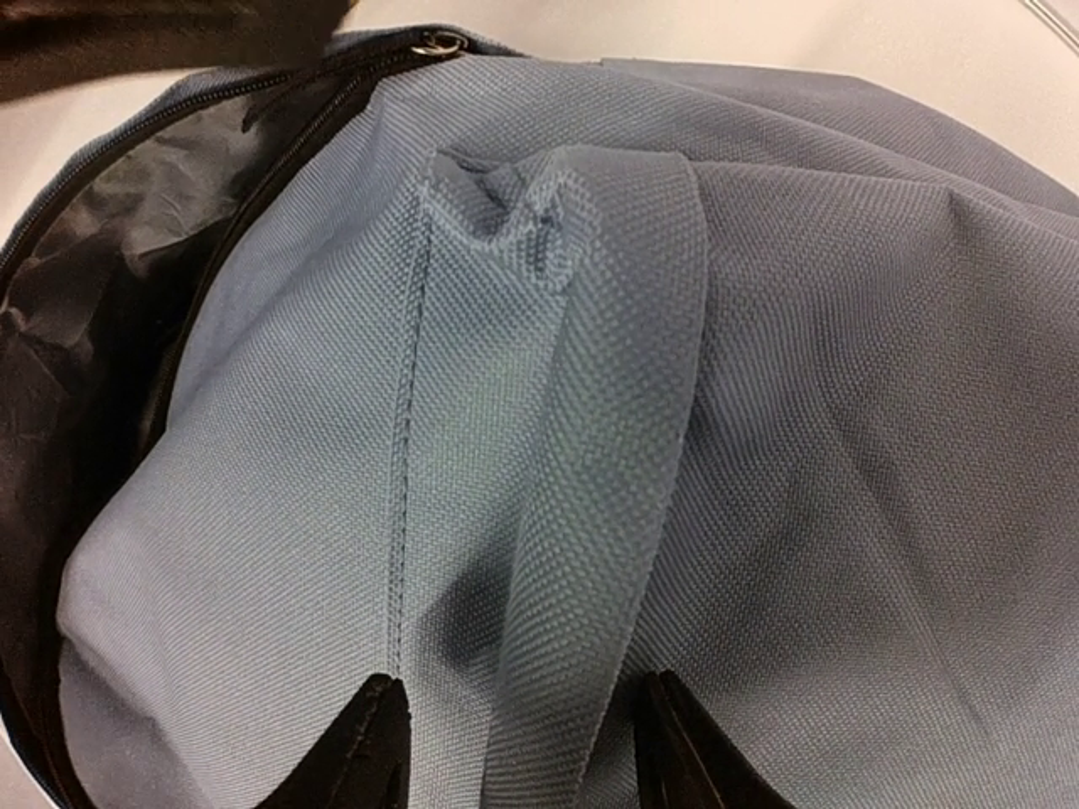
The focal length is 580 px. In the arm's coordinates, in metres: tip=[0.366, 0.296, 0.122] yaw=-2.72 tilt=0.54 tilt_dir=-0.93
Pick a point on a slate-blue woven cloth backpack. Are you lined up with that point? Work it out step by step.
Slate-blue woven cloth backpack: at (673, 423)
Spot straight below the gripper: (540, 696)
Offset right in the picture ~ 0.021 m
Offset up in the picture ~ 0.047 m
Picture right, in the arm's axes = (cos(yaw), sin(yaw)) = (cos(-2.72), sin(-2.72)) = (-0.912, -0.409)
Picture up, in the arm's axes = (-sin(yaw), cos(yaw)) = (0.409, -0.912)
Move = offset right * picture right + offset up * picture up = 0.021 * (-0.912, -0.409) + 0.047 * (0.409, -0.912) = (0.000, -0.051) m
New position = tip + move = (0.366, 0.296) + (0.000, -0.051) = (0.366, 0.245) m
Length of the move = sqrt(0.000**2 + (-0.051)**2) = 0.051 m
Lined up (within 0.02 m)? 0.051 >= 0.02, so no
